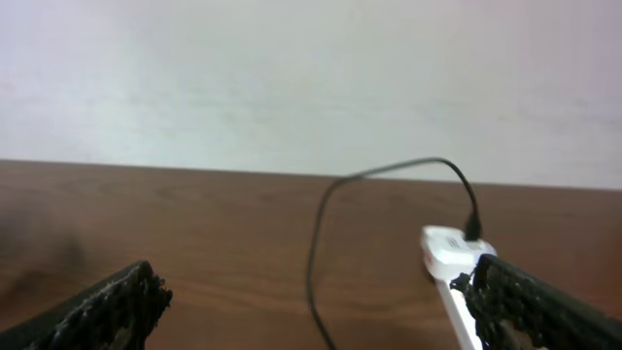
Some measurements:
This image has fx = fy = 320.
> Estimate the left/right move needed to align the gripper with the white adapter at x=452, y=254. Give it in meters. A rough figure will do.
Right: 0.15 meters.
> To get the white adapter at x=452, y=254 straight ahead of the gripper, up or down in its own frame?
Down.
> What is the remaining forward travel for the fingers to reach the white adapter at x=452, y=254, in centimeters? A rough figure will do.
19 centimeters.
